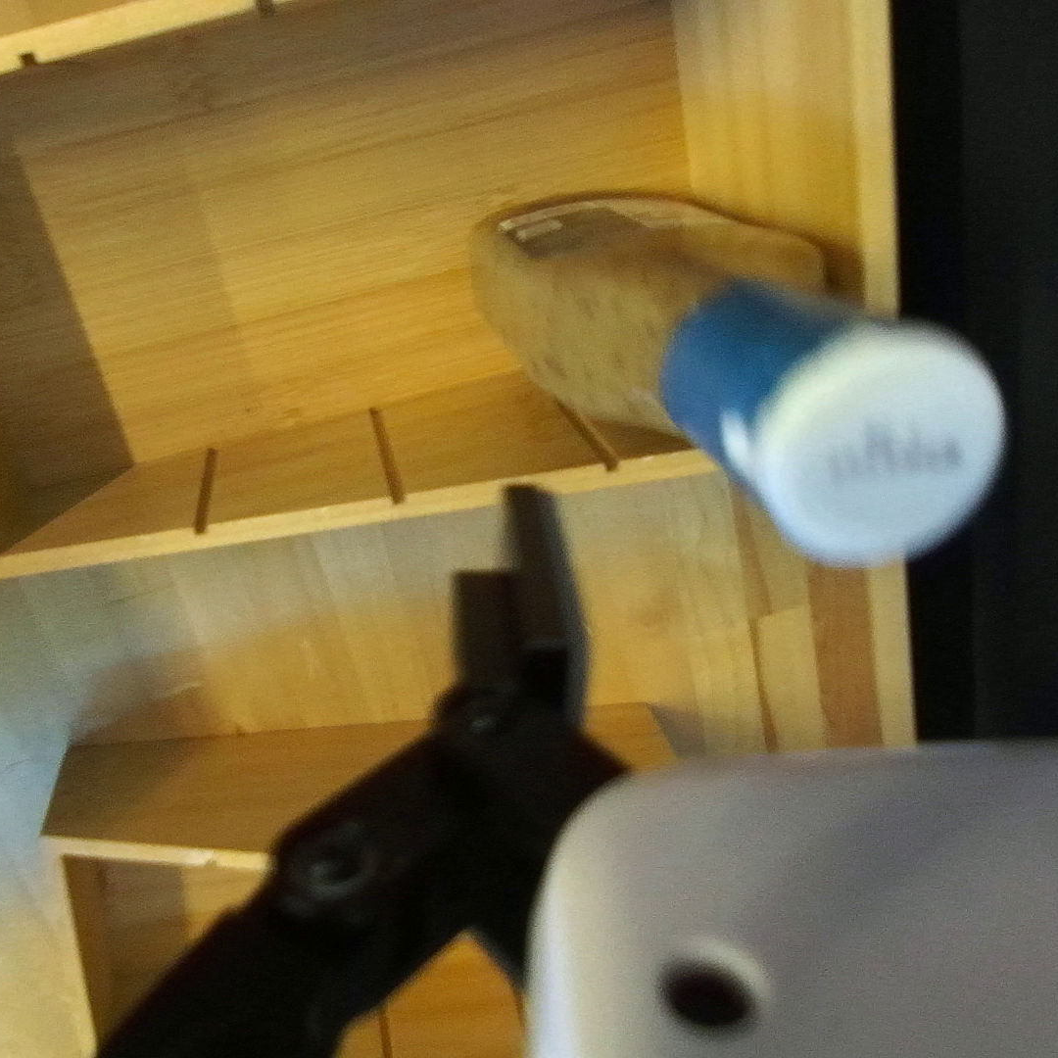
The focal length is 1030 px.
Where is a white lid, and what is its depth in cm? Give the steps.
Pixel: (868, 446)
Edge pixels: (772, 518), (987, 369)
Apparent size = √((987 - 772)² + (518 - 369)²) = 262 px
Real size ≈ 4.3 cm
Distance from the camera = focal length · real size / apparent size = 1030 · 4.3 / 262 = 16.9 cm
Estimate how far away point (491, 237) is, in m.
0.323
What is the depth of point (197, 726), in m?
0.433
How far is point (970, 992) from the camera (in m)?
0.067
